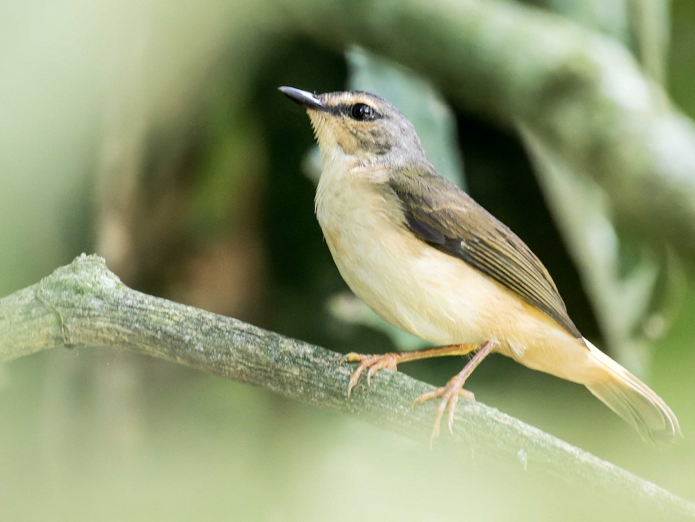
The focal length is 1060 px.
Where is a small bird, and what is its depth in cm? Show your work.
Location: (446, 264)
Opposite edges: (283, 90), (670, 441)
Apparent size = sqrt((670 - 283)^2 + (441 - 90)^2) = 522 px
Actual size: about 13.0 cm
Depth = focal length * actual size / apparent size = 1060 * 13.0 / 522 = 26.4 cm
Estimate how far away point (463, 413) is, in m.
0.249
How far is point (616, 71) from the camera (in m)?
0.306
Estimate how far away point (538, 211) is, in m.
0.325
